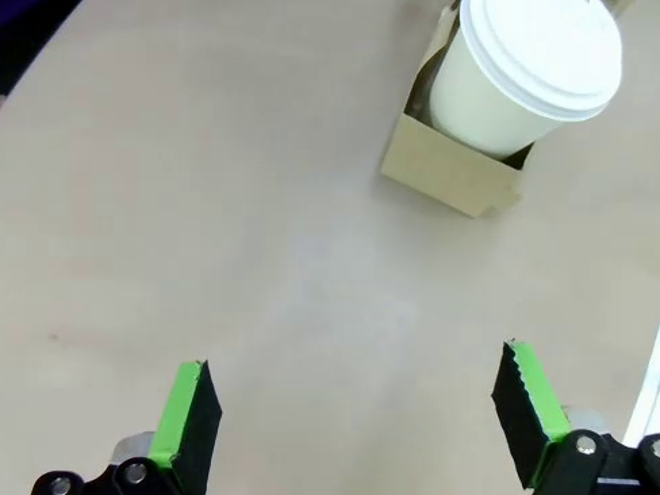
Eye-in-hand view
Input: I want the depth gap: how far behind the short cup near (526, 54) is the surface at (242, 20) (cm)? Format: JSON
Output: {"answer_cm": 20.9}
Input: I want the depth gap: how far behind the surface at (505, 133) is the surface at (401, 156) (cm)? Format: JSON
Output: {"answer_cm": 8.0}
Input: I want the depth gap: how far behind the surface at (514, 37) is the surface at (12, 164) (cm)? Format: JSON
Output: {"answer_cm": 16.3}
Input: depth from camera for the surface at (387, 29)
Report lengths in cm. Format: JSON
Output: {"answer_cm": 41.3}
